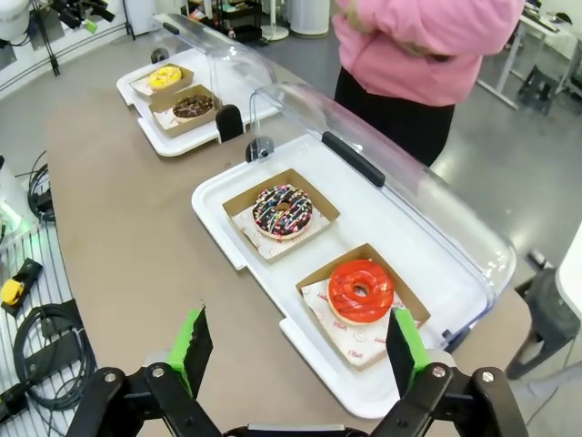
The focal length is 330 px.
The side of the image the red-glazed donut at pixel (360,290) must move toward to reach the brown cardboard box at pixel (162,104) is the left.
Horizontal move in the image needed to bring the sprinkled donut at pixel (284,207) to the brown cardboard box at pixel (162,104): left.
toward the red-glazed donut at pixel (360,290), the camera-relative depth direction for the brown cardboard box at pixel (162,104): closer
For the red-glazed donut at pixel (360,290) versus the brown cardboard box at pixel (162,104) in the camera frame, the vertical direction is down.
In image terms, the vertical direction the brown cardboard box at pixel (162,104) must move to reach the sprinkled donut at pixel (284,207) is down.
